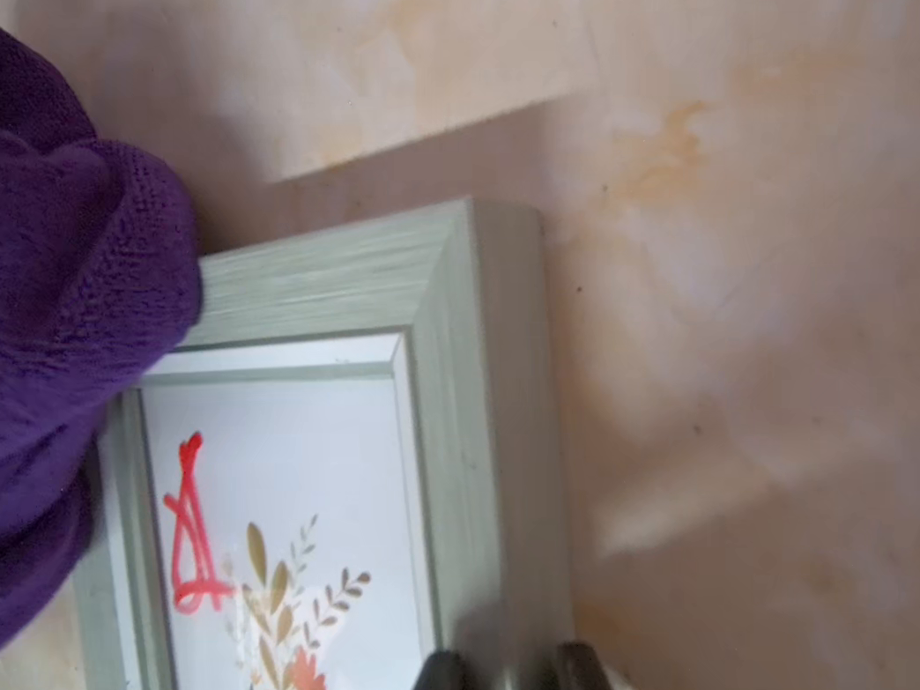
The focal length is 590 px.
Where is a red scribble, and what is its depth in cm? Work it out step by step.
Pixel: (185, 505)
Endpoints: (188, 439), (204, 596)
Apparent span = √((204 − 188)² + (596 − 439)²) = 158 px
True span ≈ 3.8 cm
Distance = focal length × true span / apparent span = 590 × 3.8 / 158 = 14.2 cm
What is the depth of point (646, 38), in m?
0.090
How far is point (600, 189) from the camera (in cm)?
9.5
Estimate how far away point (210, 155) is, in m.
0.147
